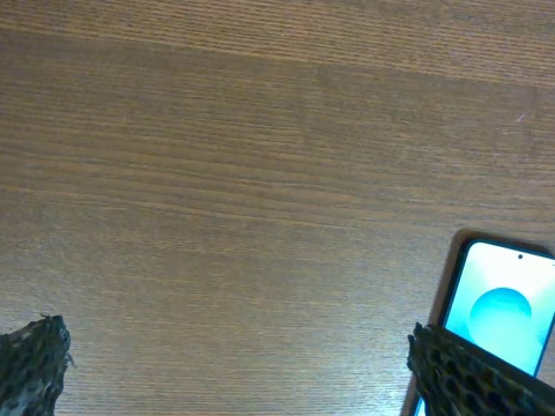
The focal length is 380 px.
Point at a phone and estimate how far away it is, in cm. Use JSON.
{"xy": [508, 281], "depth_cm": 25.6}
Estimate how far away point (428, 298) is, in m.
0.26
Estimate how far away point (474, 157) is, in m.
0.25
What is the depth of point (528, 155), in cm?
25.6
